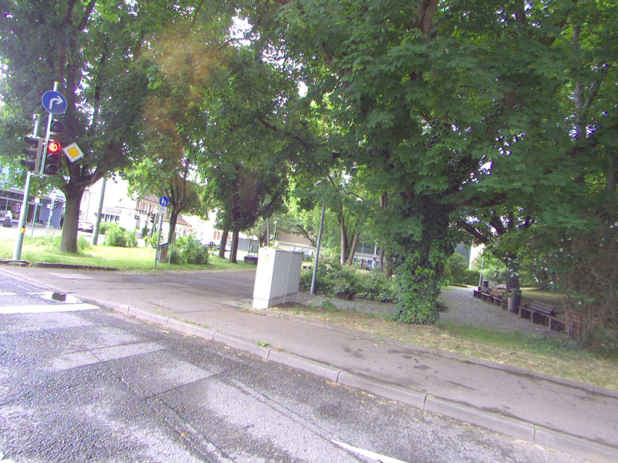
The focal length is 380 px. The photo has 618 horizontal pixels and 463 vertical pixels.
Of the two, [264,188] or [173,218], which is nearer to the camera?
[264,188]

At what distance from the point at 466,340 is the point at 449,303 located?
1094cm

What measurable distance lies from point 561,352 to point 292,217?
1956 inches

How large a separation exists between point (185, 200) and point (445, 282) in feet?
91.4

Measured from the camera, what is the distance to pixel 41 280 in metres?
8.57

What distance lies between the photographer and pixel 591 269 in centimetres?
779

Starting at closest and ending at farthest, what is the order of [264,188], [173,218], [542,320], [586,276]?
[586,276]
[542,320]
[264,188]
[173,218]

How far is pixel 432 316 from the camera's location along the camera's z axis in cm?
845

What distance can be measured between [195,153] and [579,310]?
21859mm

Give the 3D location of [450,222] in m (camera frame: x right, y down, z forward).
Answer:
(3.30, -0.20, 9.03)

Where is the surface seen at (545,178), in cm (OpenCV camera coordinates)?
(365, -80, 609)

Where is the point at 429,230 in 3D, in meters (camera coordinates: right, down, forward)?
(2.65, -0.03, 8.53)

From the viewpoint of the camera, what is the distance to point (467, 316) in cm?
1384

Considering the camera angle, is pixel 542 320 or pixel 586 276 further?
pixel 542 320

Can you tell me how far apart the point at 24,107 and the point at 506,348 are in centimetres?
1852

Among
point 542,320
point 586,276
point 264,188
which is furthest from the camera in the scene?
point 264,188

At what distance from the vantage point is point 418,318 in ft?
27.9

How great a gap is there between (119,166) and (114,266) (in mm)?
5064

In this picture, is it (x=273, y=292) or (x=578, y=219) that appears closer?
(x=578, y=219)

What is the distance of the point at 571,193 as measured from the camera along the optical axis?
26.1 feet

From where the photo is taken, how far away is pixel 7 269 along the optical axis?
9.23 metres

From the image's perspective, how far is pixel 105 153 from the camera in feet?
46.1

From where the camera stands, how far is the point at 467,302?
20892 millimetres
